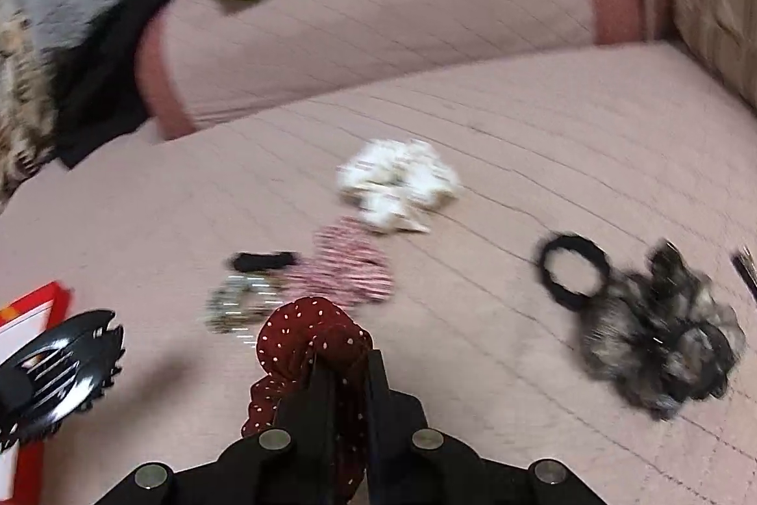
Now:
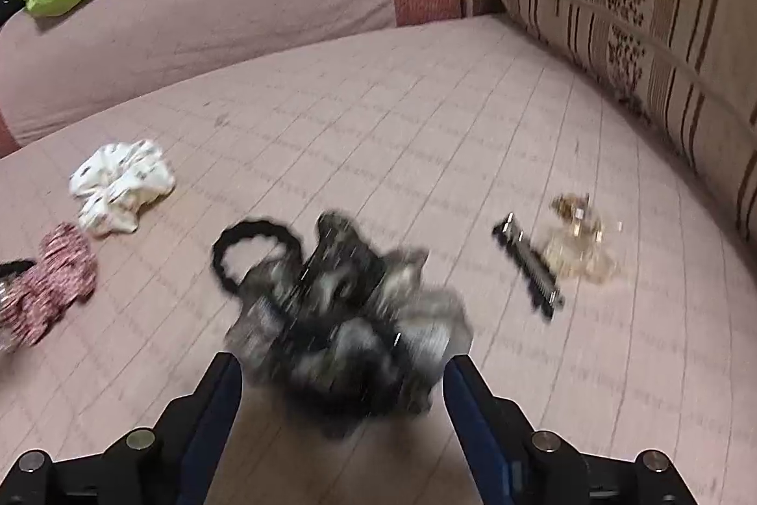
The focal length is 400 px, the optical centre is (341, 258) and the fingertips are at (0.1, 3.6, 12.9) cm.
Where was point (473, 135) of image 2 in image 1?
[704, 173]
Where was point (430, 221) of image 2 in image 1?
[693, 248]
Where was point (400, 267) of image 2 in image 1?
[702, 287]
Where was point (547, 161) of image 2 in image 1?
[754, 202]
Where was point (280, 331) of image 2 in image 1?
[642, 335]
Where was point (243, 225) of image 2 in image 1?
[561, 238]
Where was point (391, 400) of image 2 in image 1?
[717, 386]
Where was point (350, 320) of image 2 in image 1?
[692, 329]
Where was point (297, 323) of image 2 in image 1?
[659, 330]
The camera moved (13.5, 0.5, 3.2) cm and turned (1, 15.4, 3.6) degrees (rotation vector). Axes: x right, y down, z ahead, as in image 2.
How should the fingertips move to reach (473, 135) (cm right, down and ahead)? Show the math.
Same point in image 1: (704, 173)
Lens distortion: too large to triangulate
Depth ≈ 27.6 cm
Right of the camera ≈ 9.8 cm
Down from the camera ≈ -9.1 cm
From the fingertips = (right, down, depth) − fingertips = (9.8, -9.1, 27.6) − (0.1, 3.6, 12.9) = (9.7, -12.7, 14.7) cm
If I closed now, would that point be between the fingertips? no
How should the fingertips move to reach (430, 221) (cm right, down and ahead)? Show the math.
Same point in image 1: (693, 248)
Lens distortion: too large to triangulate
Depth ≈ 23.1 cm
Right of the camera = (x − centre x) × depth / focal length = (430 − 341) × 23.1 / 400 = 5.1 cm
Down from the camera = (y − centre y) × depth / focal length = (221 − 258) × 23.1 / 400 = -2.1 cm
From the fingertips = (right, down, depth) − fingertips = (5.1, -2.1, 23.1) − (0.1, 3.6, 12.9) = (5.0, -5.7, 10.2) cm
If I closed now, would that point be between the fingertips? no
